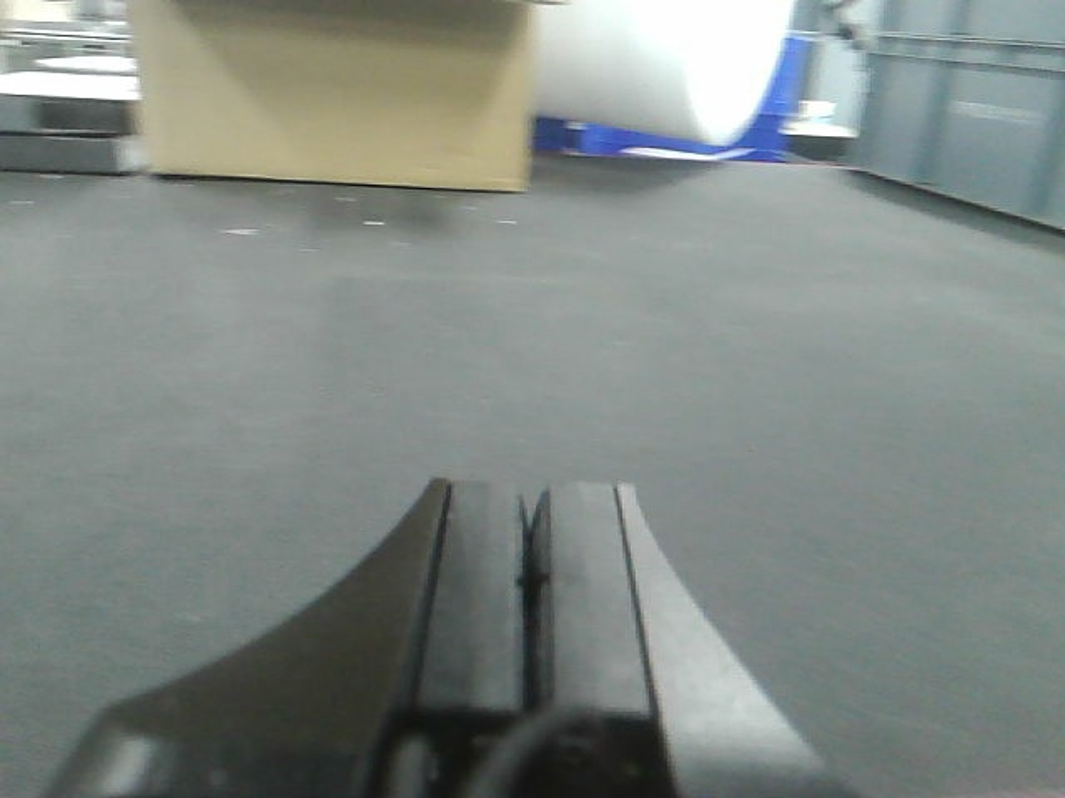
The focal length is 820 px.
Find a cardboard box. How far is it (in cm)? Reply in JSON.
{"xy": [386, 92], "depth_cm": 96.2}
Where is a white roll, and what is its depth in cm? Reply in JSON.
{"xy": [668, 67], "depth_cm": 112.0}
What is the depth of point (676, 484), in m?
0.41
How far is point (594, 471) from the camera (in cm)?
41.1
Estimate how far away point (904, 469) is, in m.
0.44
